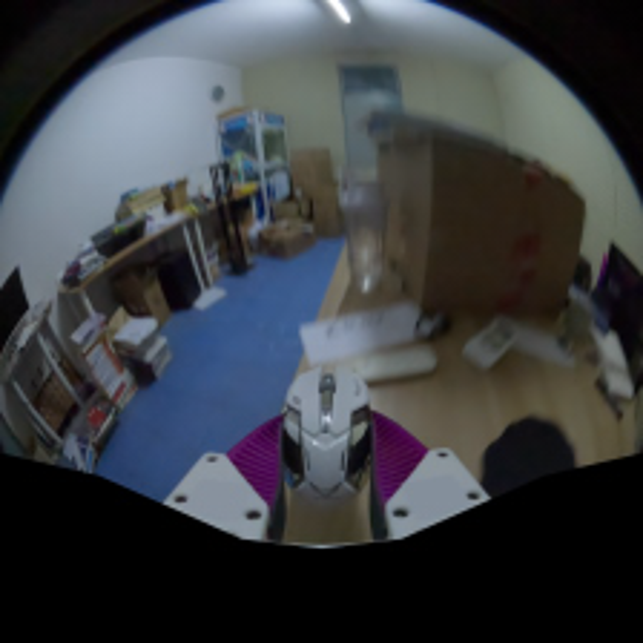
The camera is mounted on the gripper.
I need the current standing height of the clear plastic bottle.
about 21.2 cm
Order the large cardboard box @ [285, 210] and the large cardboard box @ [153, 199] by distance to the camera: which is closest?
the large cardboard box @ [153, 199]
